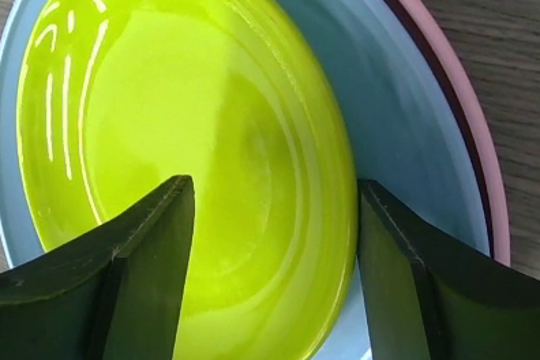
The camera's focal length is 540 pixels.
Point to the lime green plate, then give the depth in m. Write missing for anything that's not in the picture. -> x=183, y=138, 0.17 metres
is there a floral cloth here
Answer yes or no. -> No
